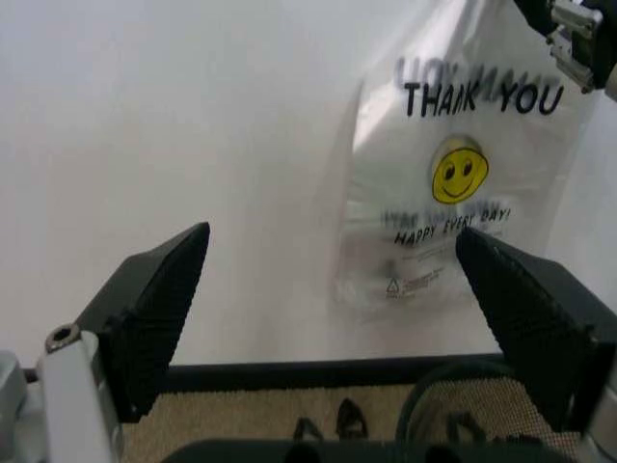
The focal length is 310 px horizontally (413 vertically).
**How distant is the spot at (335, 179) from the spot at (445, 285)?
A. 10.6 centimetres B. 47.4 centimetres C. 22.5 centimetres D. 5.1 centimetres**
C

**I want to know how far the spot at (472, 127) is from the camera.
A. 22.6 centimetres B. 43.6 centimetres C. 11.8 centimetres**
B

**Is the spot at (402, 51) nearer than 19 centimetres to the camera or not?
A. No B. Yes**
A

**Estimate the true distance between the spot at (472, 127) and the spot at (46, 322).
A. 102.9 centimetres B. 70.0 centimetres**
B

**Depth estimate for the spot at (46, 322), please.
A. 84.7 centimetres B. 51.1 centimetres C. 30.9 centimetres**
B

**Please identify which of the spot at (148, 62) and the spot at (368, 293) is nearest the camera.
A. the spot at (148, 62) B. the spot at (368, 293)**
A

